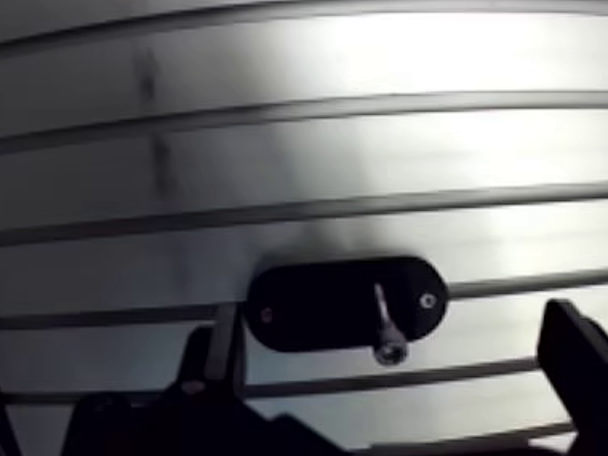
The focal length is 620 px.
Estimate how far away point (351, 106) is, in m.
0.298
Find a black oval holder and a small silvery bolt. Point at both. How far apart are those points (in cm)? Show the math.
Black oval holder: at (341, 303), depth ≈ 30.2 cm
Small silvery bolt: at (388, 328), depth ≈ 27.6 cm
Difference in the image plane ≈ 2.1 cm
Depth difference = 30.2 − 27.6 = 2.6 cm
Total distance = √(difference in the image plane² + depth difference²) = √(2.1² + 2.6²) = 3.3 cm
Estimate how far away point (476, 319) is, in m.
0.323
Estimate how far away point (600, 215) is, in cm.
30.6
